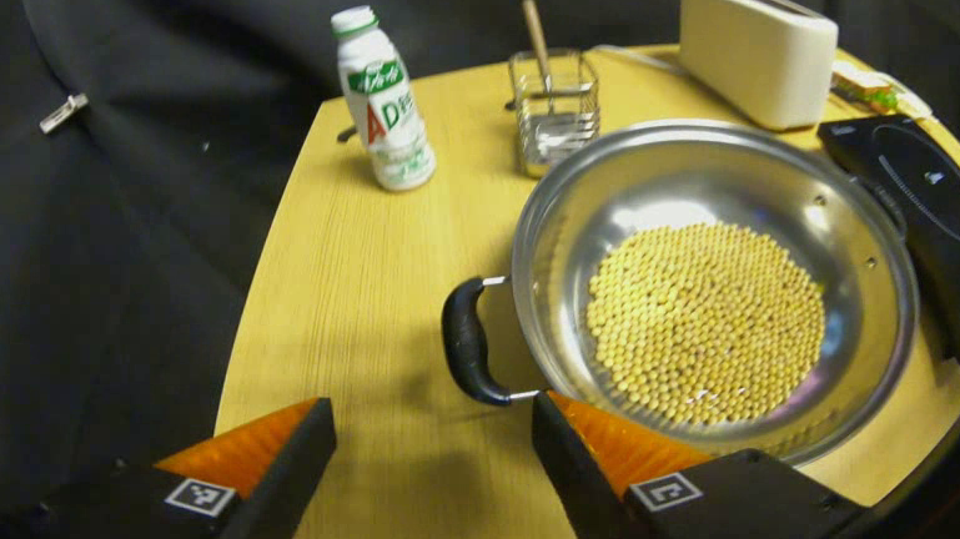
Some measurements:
(1) If the camera had to face away from the wide shiny steel pot at (671,172), which way would it rotate, left or right?
Solution: Left.
(2) Would the test x < width / 2 evaluate to true for the wide shiny steel pot at (671,172)?
Solution: No.
